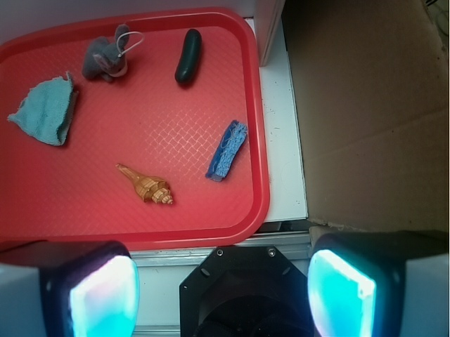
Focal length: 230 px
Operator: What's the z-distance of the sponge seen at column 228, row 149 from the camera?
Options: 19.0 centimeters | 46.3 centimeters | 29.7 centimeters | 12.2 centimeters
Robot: 29.7 centimeters
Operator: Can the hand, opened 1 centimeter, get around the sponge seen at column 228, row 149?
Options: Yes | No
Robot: No
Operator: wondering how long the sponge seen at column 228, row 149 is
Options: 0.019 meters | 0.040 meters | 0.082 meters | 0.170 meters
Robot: 0.082 meters
